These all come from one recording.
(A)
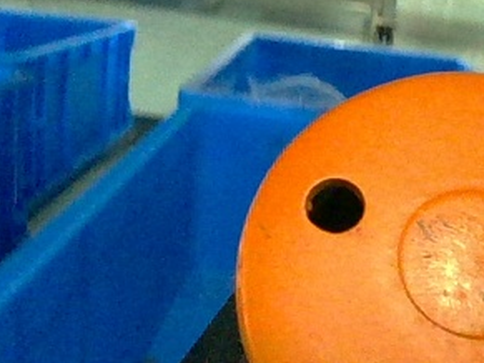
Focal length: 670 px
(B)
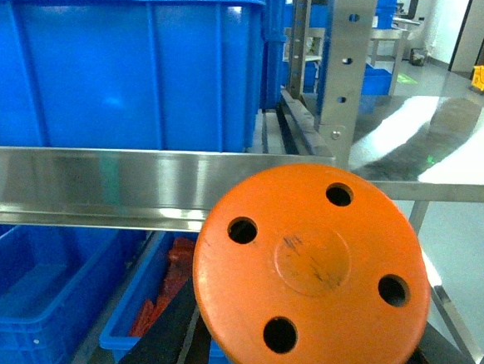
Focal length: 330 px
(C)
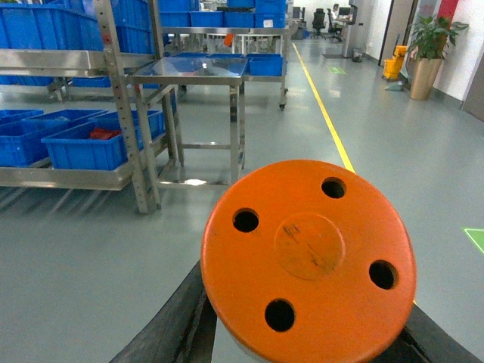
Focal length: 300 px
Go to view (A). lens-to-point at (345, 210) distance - 69 millimeters.
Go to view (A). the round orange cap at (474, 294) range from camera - 61 millimeters.
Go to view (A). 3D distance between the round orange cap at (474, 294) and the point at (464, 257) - 3 millimeters.
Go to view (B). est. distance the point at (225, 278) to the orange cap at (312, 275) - 17 millimeters.
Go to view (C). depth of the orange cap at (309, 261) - 64 millimeters.
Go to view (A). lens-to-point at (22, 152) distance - 696 millimeters.
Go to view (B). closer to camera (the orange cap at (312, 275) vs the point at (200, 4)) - The orange cap at (312, 275).
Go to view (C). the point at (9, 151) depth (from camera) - 1519 millimeters.
